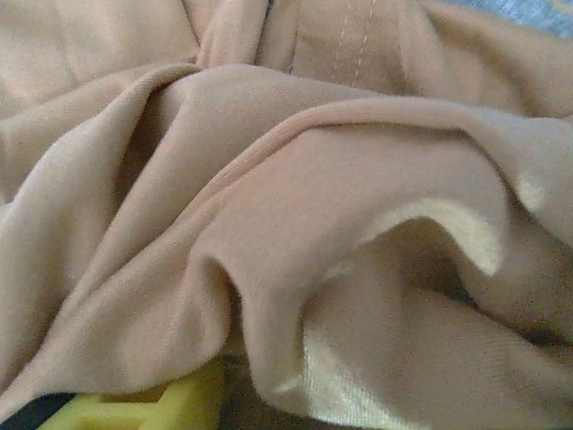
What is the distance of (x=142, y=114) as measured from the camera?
7.8cm

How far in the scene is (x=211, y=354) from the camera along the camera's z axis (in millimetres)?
64

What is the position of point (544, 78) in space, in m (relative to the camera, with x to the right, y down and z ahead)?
(0.061, -0.032, 0.085)

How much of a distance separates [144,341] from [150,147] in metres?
0.040

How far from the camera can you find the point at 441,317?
0.195ft

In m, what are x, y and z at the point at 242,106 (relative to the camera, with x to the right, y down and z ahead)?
(-0.008, -0.021, 0.069)

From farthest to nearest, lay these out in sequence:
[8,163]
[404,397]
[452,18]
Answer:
[8,163] > [452,18] > [404,397]

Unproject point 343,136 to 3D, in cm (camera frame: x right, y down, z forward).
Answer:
(0.9, -1.3, 6.1)

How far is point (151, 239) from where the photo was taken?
0.066 meters

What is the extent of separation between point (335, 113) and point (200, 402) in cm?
5.9

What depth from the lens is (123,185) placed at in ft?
0.243

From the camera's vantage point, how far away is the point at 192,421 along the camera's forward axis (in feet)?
0.214

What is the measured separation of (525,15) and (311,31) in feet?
0.170

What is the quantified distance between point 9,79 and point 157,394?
0.104m

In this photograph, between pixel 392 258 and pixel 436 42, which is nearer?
pixel 392 258

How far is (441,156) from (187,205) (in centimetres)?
4.4

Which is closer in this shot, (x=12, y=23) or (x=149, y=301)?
(x=149, y=301)

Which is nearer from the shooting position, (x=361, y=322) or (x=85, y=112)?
(x=361, y=322)

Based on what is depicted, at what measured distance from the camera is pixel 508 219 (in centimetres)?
5.5

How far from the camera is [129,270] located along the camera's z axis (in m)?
0.062

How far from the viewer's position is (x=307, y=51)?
0.323ft

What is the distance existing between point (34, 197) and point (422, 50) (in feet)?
0.296

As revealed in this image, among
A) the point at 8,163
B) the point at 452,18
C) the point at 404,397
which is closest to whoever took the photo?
the point at 404,397
